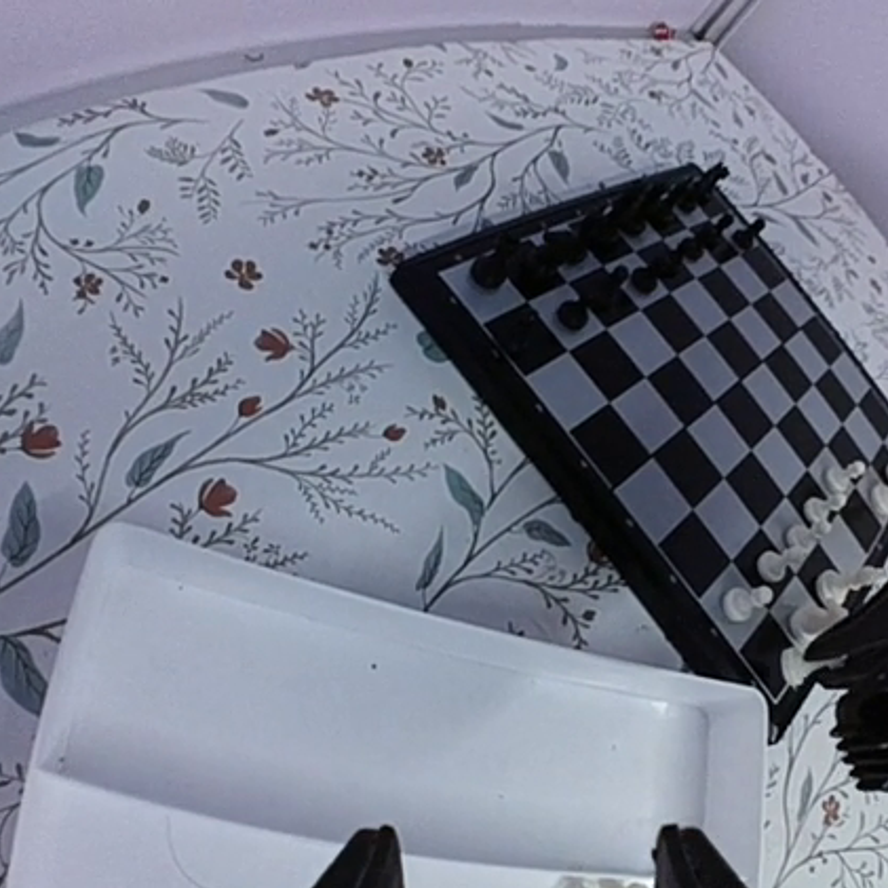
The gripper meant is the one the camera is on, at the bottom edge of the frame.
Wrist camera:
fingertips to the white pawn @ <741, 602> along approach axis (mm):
206
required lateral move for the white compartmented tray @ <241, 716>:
left
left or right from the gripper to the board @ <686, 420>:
right
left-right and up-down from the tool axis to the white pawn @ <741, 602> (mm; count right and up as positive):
[97, -95]
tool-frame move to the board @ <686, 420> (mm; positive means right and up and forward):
[79, -32, 277]
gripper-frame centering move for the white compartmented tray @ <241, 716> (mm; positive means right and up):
[-99, -78]
